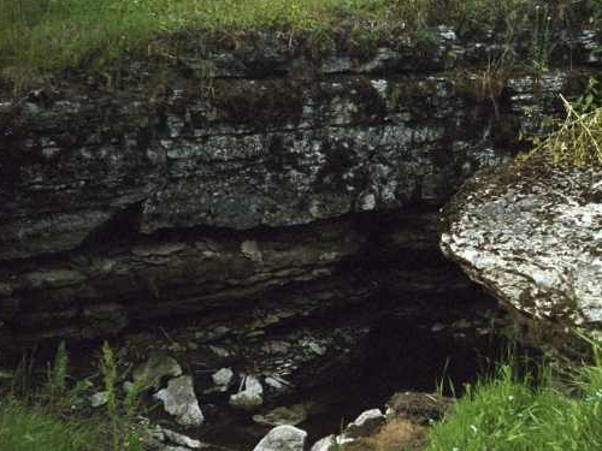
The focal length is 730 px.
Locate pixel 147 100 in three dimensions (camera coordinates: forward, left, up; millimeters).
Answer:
(4937, 996, 826)

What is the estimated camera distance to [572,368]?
12.6 ft

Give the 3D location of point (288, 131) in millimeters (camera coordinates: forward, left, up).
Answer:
(5120, 79, 656)

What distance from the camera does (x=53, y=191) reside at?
4.81 m

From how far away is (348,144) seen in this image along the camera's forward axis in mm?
5182

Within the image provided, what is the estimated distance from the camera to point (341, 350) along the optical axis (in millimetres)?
5518

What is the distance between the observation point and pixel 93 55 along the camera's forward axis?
515 cm

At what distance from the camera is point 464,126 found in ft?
17.4

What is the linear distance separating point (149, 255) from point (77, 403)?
104 cm

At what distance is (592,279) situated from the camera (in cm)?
401

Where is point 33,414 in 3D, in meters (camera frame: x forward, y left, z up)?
(3.89, 1.34, -0.96)

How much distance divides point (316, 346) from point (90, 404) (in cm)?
160

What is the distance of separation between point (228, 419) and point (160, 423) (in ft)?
1.45

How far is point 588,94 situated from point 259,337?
3.10 m

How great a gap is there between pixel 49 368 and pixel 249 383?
1280mm

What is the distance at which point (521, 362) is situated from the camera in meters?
4.71

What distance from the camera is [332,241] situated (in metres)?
5.39

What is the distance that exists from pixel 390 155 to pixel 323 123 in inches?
21.4
